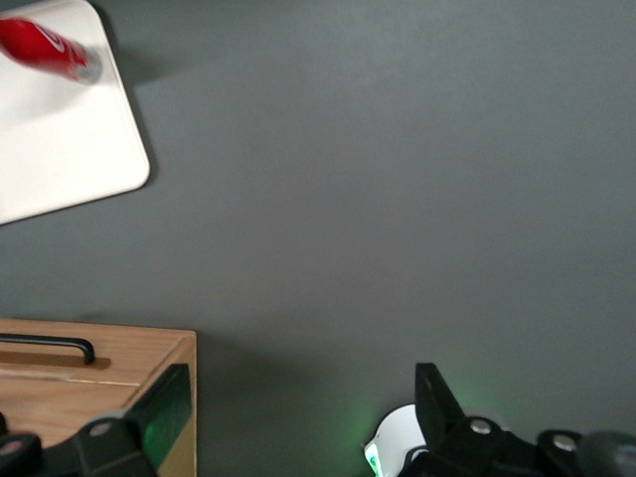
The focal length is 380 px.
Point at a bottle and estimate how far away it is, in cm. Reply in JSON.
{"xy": [30, 44], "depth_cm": 41.8}
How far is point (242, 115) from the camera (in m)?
0.55
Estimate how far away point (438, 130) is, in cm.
55.4
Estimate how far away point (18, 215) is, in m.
0.57
